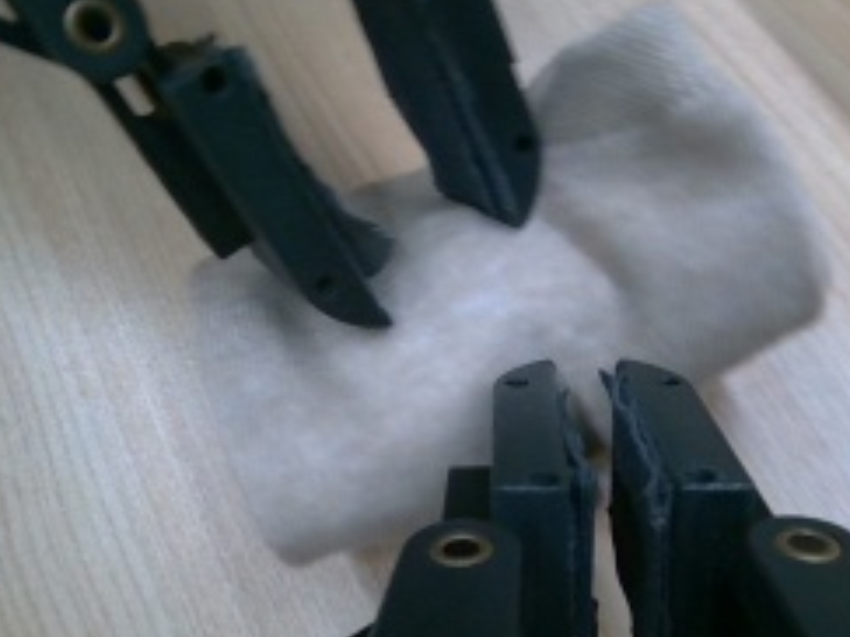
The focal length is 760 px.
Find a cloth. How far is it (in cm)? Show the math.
Location: (659, 271)
Endpoints: (225, 441), (770, 141)
Apparent size = √((770 - 225)² + (441 - 141)²) = 622 px
Actual size ≈ 7.6 cm
Distance = focal length · actual size / apparent size = 760 · 7.6 / 622 = 9.3 cm
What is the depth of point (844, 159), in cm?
14.5
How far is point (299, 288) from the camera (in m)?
0.088
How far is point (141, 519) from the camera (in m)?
0.125
